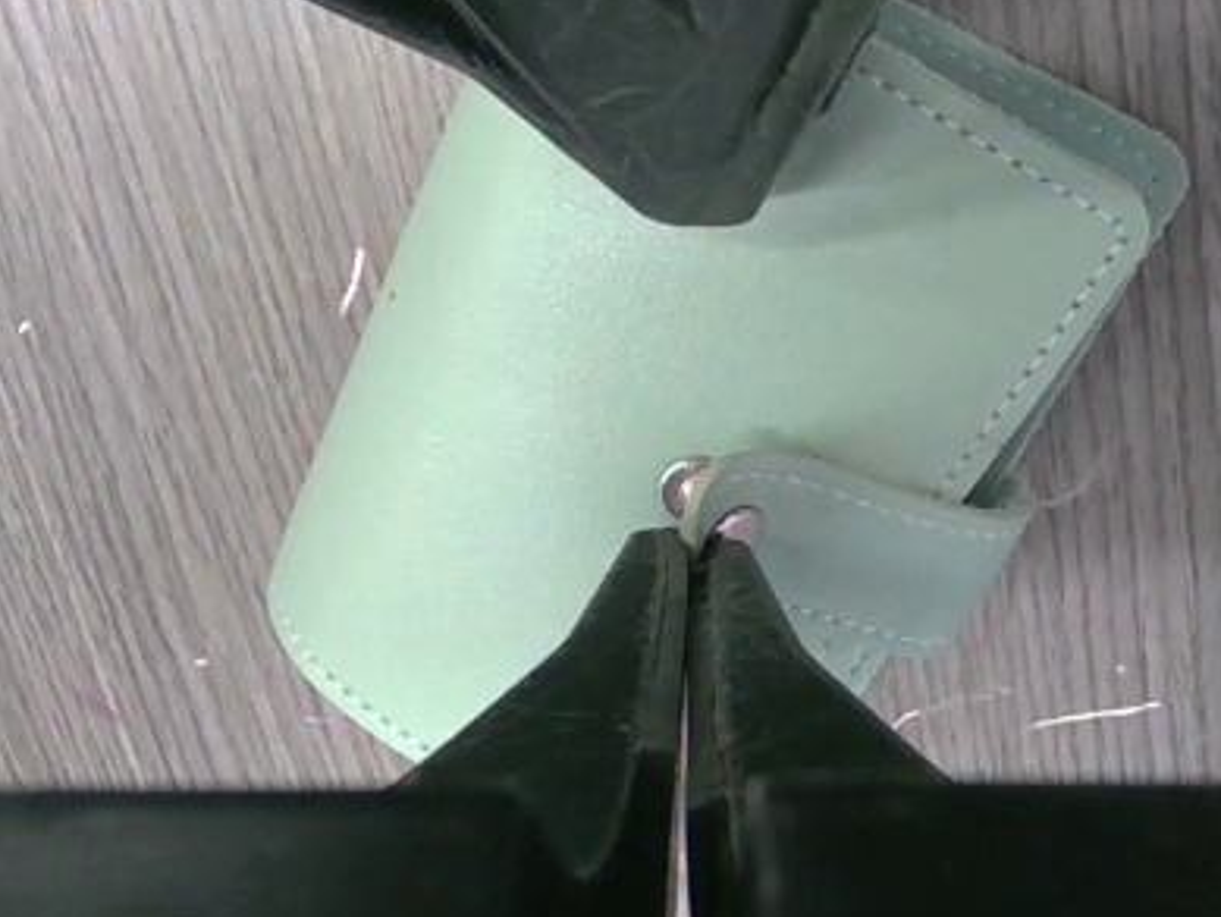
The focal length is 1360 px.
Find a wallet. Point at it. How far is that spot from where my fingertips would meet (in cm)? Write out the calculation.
Where the fingertips would meet: pixel (681, 565), depth ≈ 14.9 cm
Wallet: pixel (776, 381), depth ≈ 14.4 cm
Forward = object depth - fingertip depth = 14.4 - 14.9 = -0.5 cm
Right of the fingertips ≈ 1.0 cm
Down from the fingertips ≈ -2.0 cm
Total distance = √(forward² + right² + down²) = √((-0.5)² + 1.0² + (-2.0)²) = 2.3 cm
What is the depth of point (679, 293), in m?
0.142
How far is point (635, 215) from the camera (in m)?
0.140
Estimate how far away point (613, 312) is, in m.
0.144
